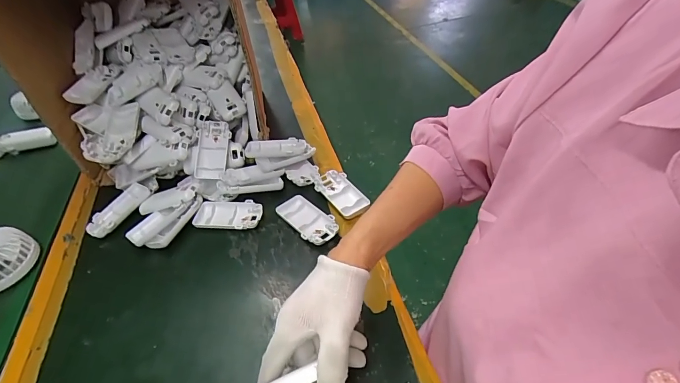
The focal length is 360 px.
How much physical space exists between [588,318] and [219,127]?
52.1cm

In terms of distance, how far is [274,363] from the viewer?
312 mm

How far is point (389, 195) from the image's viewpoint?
0.374 metres

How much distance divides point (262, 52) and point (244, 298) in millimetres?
723

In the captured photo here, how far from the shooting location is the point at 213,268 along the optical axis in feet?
1.528

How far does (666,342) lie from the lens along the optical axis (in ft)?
0.593

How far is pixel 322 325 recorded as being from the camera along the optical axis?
306 millimetres

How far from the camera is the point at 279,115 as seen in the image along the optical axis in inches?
28.81

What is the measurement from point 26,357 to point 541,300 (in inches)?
19.82

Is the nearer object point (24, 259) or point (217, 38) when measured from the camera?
point (24, 259)

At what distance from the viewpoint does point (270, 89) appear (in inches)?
31.05

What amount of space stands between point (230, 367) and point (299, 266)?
13.5 centimetres

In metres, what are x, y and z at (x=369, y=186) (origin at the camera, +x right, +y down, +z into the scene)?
(0.131, -0.022, 1.609)

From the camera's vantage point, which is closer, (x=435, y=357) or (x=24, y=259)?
(x=435, y=357)

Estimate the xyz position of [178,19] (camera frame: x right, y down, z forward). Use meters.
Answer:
(-0.284, -0.304, 0.639)

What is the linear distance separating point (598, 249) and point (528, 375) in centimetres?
9.1

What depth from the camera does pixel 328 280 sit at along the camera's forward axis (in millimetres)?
317

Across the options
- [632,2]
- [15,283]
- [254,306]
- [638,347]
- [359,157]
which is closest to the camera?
[638,347]

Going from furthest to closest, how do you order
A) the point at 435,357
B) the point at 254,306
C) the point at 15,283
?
the point at 15,283 > the point at 254,306 > the point at 435,357

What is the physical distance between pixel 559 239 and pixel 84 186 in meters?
0.649

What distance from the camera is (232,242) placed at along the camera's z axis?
1.621ft

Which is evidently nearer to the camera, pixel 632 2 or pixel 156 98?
pixel 632 2

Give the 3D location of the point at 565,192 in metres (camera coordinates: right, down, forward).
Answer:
(0.151, 0.000, 0.241)
